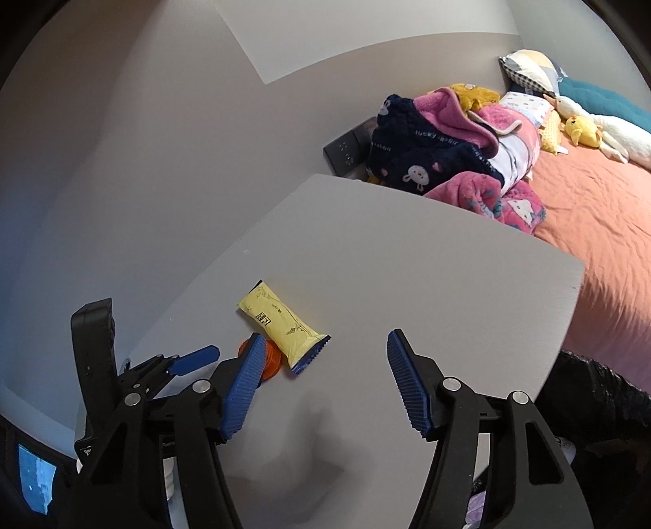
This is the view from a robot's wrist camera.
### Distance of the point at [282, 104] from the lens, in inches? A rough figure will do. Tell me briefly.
The point at [282, 104] is at a depth of 15 inches.

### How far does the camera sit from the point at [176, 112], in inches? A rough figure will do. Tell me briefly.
The point at [176, 112] is at a depth of 11 inches.

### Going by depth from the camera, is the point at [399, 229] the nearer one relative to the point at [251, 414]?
no

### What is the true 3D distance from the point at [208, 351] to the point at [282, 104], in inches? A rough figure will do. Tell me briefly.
From the point at [208, 351] to the point at [282, 104] it is 17 inches.

